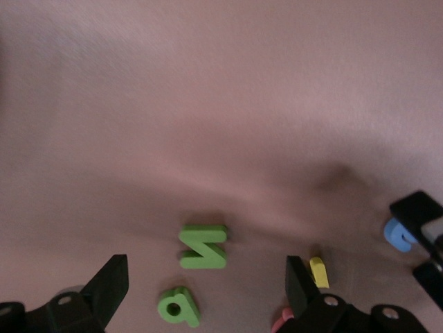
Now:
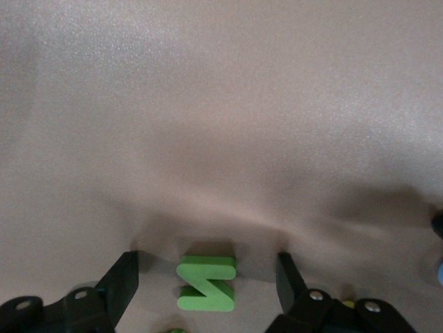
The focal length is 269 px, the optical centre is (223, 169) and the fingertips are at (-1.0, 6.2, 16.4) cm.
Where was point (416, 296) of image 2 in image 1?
[368, 251]
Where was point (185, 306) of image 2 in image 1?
[187, 265]
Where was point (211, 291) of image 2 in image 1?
[207, 252]
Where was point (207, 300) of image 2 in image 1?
[204, 259]
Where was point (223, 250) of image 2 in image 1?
[215, 218]
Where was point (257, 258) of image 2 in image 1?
[243, 225]
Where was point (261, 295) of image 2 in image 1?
[248, 256]
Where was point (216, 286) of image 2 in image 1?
[211, 248]
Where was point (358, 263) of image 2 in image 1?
[324, 227]
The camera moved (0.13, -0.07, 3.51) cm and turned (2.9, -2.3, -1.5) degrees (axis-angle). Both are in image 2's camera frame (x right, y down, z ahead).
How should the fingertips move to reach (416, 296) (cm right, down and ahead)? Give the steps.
Match in image 1: (368, 251)
Lens distortion: small
With the camera's turn undone = (368, 251) rotated by (-2.9, 2.3, 1.5) degrees = (382, 272)
Disparity in x = 382 - 416 = -34 px
Pixels from centre = 382 - 223 = 159 px
Depth = (focal length * move right - pixels from centre * move ahead) / disparity = (269 * 0.13 - 159 * 3.51) / (-34) = (34.97 - 558.09) / (-34) = -523.12 / (-34) = 15.4 cm
Right of the camera = (x - centre x) * depth / focal length = (416 - 223) * 15.4 / 269 = 11.0 cm
Down from the camera = (y - centre y) * depth / focal length = (296 - 169) * 15.4 / 269 = 7.3 cm
From the fingertips = (right, down, depth) - fingertips = (11.0, 7.3, 15.4) - (-1.0, 6.2, 16.4) = (12.0, 1.1, -1.0) cm
Between the fingers? no
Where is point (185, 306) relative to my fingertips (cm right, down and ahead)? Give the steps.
Match in image 1: (187, 265)
Lens distortion: small
With the camera's turn undone = (187, 265) rotated by (-2.9, 2.3, 1.5) degrees = (195, 279)
Disparity in y = 279 - 306 = -27 px
Pixels from centre = 279 - 169 = 110 px
Depth = (focal length * move down - pixels from centre * move ahead) / disparity = (269 * (-0.07) - 110 * 3.51) / (-27) = (-18.83 - 386.1) / (-27) = -404.93 / (-27) = 15.0 cm
Right of the camera = (x - centre x) * depth / focal length = (185 - 223) * 15.0 / 269 = -2.1 cm
Down from the camera = (y - centre y) * depth / focal length = (306 - 169) * 15.0 / 269 = 7.6 cm
From the fingertips = (right, down, depth) - fingertips = (-2.1, 7.6, 15.0) - (-1.0, 6.2, 16.4) = (-1.1, 1.4, -1.4) cm
Between the fingers? maybe
